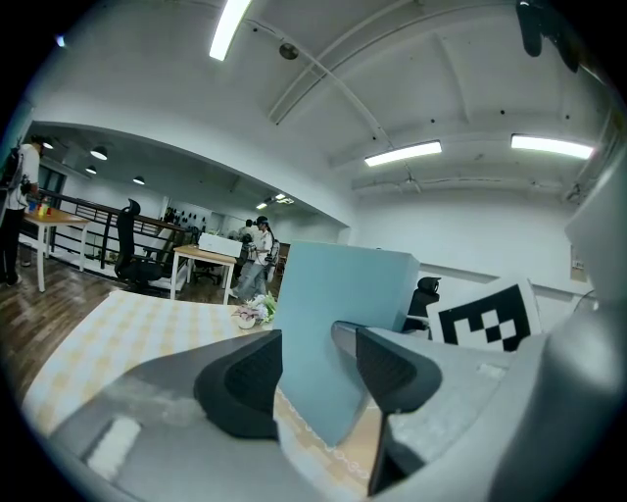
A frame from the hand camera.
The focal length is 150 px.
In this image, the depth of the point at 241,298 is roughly 2.50 m.
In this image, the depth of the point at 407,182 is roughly 2.36 m.
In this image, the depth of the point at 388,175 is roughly 2.92 m.
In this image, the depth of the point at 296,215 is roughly 6.09 m.
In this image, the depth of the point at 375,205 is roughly 3.49 m.
